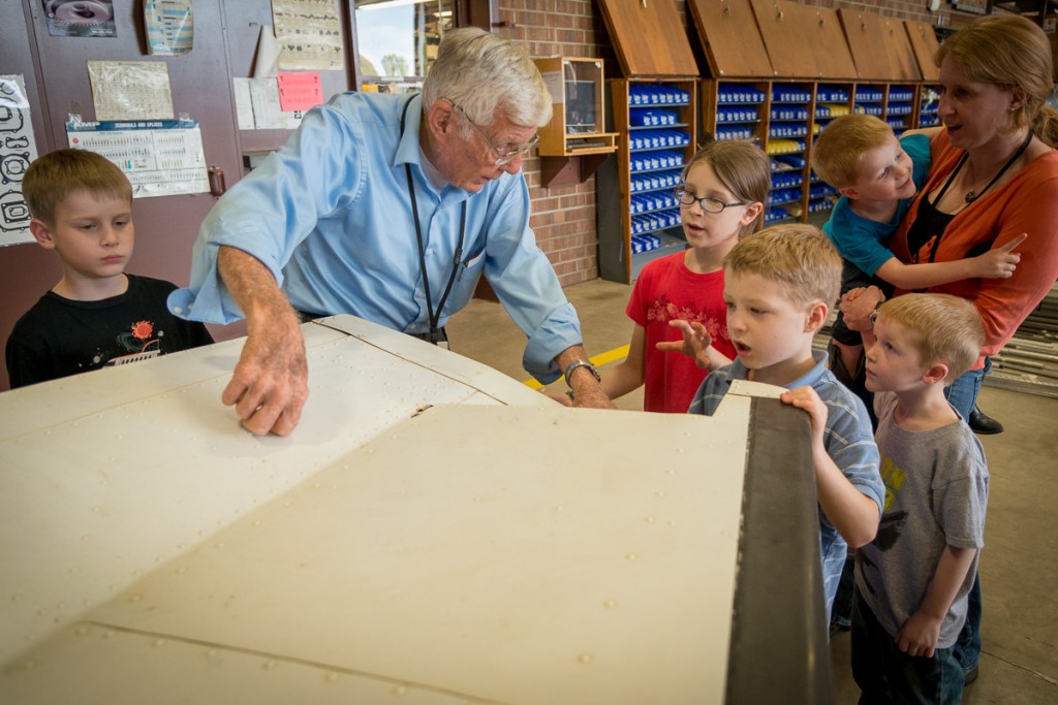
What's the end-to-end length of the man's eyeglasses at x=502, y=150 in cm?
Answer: 15 centimeters
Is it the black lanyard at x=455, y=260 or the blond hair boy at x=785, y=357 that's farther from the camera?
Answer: the black lanyard
